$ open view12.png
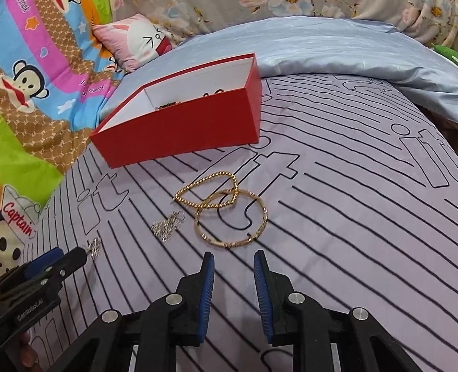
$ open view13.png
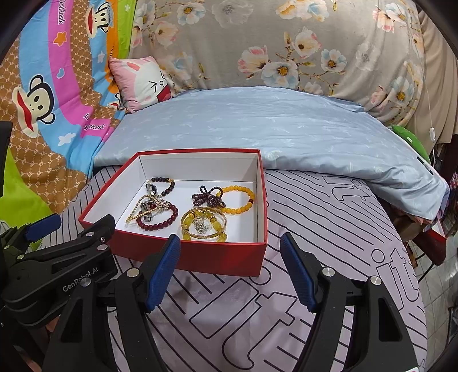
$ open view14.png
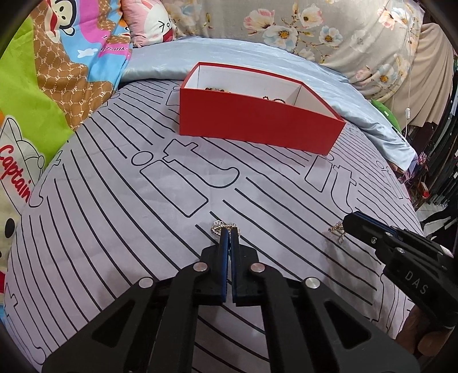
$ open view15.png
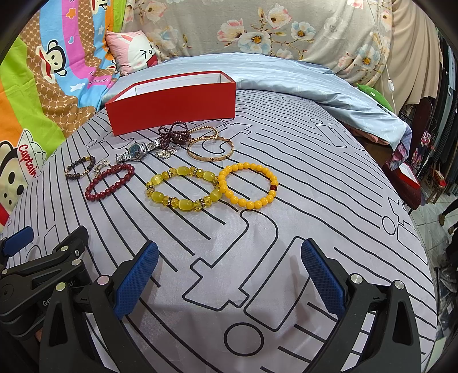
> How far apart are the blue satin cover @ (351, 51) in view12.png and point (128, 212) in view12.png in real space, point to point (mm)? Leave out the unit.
536
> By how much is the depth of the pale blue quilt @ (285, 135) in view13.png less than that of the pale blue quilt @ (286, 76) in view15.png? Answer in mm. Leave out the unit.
121
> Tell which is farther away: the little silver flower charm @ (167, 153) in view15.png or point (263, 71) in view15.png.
point (263, 71) in view15.png
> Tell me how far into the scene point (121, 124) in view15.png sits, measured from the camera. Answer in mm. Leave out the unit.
255
